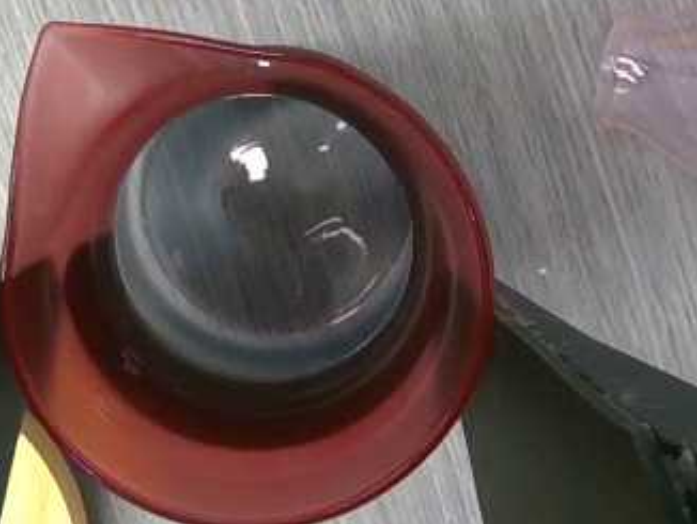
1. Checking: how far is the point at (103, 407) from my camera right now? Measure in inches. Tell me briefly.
It's about 5.2 inches away.
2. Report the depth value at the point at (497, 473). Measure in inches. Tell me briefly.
Approximately 5.0 inches.
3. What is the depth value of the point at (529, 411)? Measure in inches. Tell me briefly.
Its depth is about 4.4 inches.
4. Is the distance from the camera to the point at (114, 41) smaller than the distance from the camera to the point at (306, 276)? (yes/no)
yes
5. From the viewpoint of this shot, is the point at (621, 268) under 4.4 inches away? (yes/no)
no
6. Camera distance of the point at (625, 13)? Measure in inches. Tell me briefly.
Roughly 9.5 inches.
